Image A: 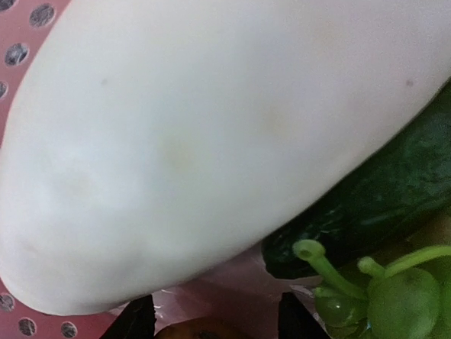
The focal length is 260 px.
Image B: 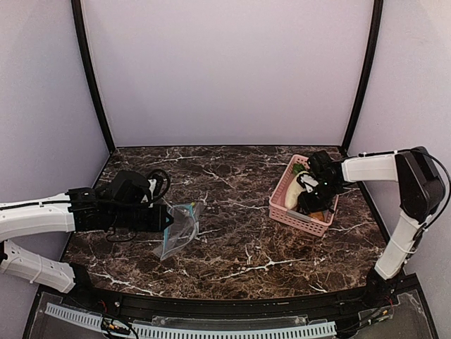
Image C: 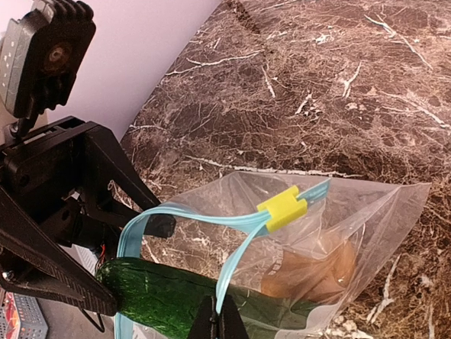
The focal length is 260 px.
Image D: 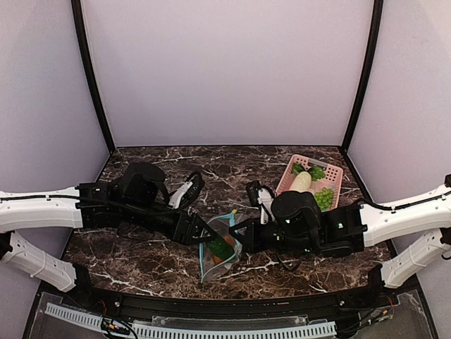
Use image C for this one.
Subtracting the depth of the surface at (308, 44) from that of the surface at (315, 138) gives -0.079 m.
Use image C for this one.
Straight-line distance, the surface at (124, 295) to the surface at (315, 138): 0.285 m.
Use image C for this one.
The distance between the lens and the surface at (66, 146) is 0.133 m.
